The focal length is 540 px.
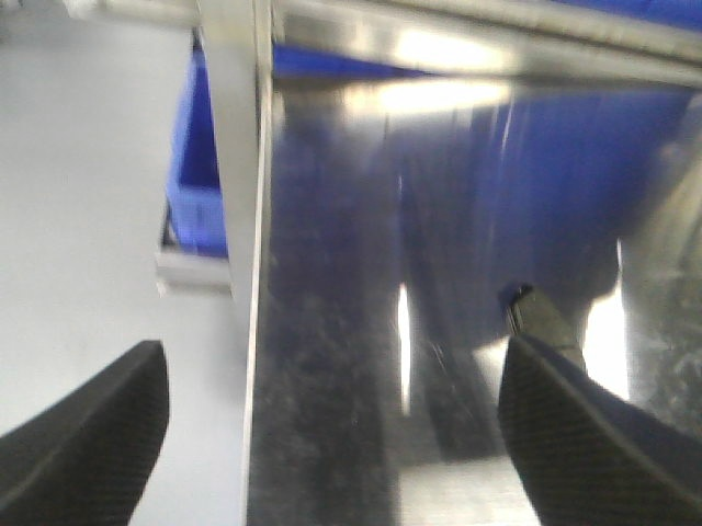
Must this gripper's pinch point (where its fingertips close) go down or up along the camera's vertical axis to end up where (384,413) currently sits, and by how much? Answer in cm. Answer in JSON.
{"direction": "down", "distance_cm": 7.7}

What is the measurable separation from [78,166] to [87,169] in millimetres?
29

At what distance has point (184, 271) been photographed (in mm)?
956

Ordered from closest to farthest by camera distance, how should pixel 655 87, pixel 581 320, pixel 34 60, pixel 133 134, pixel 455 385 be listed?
pixel 455 385, pixel 581 320, pixel 655 87, pixel 133 134, pixel 34 60

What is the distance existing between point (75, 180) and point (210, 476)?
89.1 centimetres

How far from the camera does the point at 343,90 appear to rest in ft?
1.786

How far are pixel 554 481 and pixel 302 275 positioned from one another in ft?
0.984

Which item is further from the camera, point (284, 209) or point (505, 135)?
point (505, 135)

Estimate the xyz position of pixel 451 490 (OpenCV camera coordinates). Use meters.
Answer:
(0.065, 0.144, 0.310)

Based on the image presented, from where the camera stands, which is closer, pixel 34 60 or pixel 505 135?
pixel 505 135

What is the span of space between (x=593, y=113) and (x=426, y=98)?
0.576 ft

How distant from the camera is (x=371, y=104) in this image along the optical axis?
1.751 feet

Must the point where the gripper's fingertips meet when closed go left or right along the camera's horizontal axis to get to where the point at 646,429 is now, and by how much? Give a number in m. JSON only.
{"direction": "right", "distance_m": 0.046}

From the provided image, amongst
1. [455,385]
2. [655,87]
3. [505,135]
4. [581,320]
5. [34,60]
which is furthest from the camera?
[34,60]

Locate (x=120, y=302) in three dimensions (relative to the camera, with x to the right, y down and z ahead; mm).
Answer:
(-518, 153, 1294)

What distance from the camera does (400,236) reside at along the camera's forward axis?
16.81 inches

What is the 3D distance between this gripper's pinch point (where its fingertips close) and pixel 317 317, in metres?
0.251

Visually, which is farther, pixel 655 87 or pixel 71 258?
pixel 71 258

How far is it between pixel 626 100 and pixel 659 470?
606mm

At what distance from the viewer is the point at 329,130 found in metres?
0.501

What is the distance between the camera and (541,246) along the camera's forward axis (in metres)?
0.439

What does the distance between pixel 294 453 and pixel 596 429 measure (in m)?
0.254

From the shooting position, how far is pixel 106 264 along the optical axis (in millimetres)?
1349

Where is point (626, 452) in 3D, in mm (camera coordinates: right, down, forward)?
(41, 30, 76)

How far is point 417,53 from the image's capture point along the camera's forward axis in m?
0.554

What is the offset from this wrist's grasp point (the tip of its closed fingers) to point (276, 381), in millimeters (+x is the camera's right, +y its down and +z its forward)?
(-38, 59, 216)

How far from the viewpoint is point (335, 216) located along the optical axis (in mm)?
432
